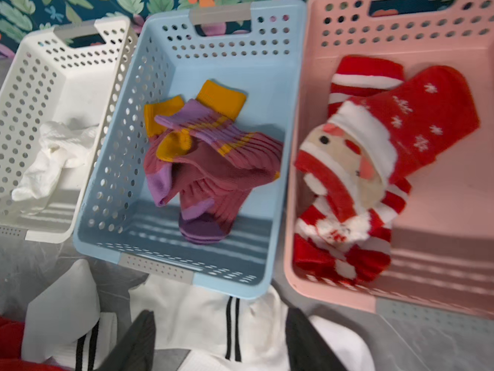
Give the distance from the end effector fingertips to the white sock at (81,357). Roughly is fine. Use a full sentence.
The gap from the gripper tips to the white sock at (81,357) is around 30cm.
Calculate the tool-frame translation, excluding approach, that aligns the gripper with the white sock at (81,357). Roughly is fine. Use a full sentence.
Aligning the claw with the white sock at (81,357) in the gripper's own frame takes 16cm to the left and 23cm down.
